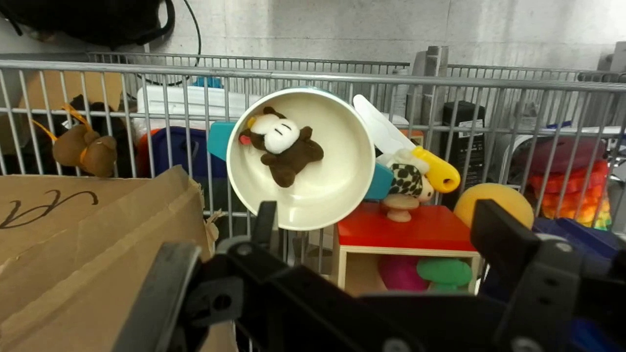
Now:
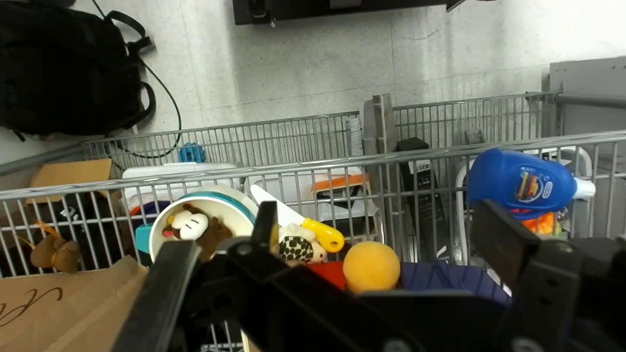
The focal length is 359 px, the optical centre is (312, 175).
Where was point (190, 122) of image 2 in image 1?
[212, 51]
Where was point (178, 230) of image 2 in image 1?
[261, 135]
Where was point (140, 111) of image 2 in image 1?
[156, 27]
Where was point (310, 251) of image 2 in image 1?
[419, 186]
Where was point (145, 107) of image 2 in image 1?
[161, 25]
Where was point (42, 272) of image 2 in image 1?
[61, 173]
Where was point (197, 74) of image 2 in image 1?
out of view
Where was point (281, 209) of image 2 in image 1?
[384, 130]
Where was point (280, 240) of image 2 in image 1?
[387, 168]
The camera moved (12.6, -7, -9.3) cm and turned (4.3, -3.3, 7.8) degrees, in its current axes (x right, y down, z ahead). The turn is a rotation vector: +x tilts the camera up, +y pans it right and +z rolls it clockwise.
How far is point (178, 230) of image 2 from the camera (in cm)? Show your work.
Match in image 1: (261, 135)
Lens distortion: small
With the camera's turn undone = (261, 135) rotated by (-4.3, 3.3, -7.8) degrees = (279, 168)
Disparity in x = 279 - 178 = 101 px
Pixels from centre = 279 - 312 = -33 px
Depth = (focal length × move right - pixels from centre × move ahead) / disparity = (359 × 12.6 - (-33) × (-9.3)) / 101 = (4523.4 - 306.9) / 101 = 4216.5 / 101 = 41.7 cm
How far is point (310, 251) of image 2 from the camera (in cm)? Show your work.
Match in image 1: (419, 186)
Lens distortion: small
With the camera's turn undone = (419, 186) rotated by (-4.3, 3.3, -7.8) degrees = (445, 197)
Disparity in x = 445 - 310 = 135 px
Pixels from centre = 445 - 312 = 133 px
Depth = (focal length × move right - pixels from centre × move ahead) / disparity = (359 × 12.6 - 133 × (-9.3)) / 135 = (4523.4 - (-1236.9)) / 135 = 5760.3 / 135 = 42.7 cm
